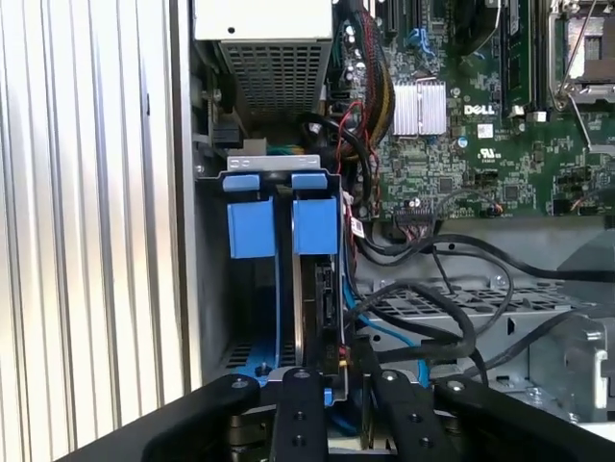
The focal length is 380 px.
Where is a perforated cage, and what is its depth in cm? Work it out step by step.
Position in the image: (281, 76)
Opposite edges: (236, 79), (323, 79)
Apparent size = 323 − 236 = 87 px
Real size ≈ 5.0 cm
Depth = focal length × real size / apparent size = 380 × 5.0 / 87 = 21.8 cm
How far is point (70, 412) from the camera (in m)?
0.33
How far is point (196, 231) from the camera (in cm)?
17.1
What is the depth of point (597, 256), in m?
0.27
